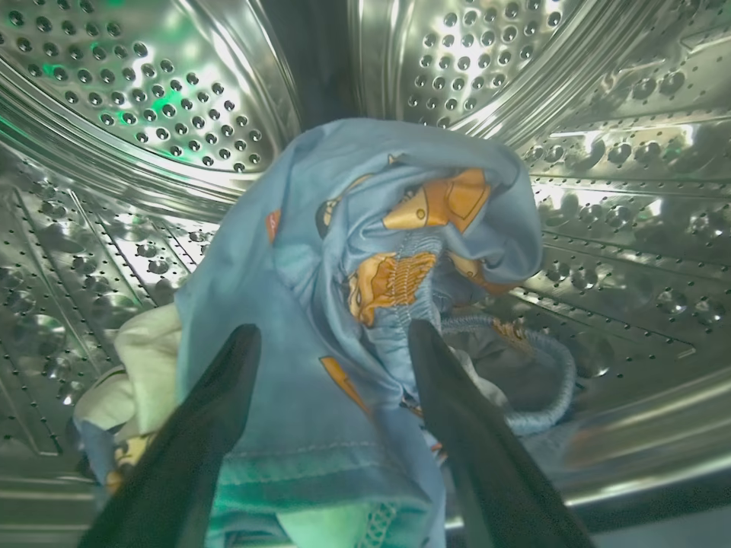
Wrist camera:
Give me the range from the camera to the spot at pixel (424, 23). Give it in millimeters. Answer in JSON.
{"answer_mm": 240}
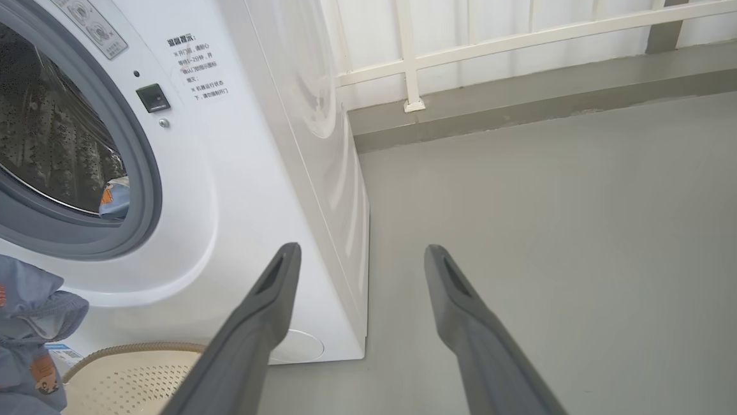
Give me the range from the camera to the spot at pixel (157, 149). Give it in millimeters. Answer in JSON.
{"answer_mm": 285}
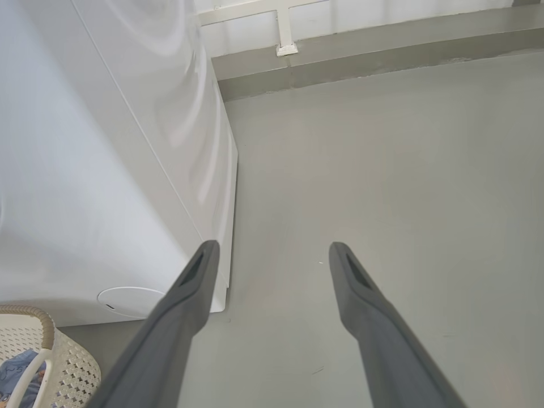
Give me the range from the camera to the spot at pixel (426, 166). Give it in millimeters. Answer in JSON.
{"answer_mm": 547}
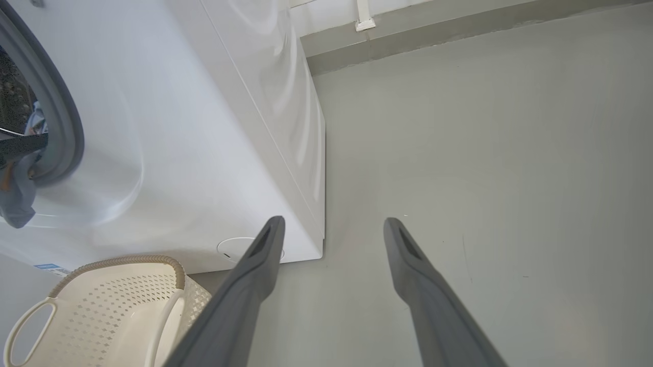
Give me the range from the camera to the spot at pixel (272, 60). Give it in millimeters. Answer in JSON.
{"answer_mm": 328}
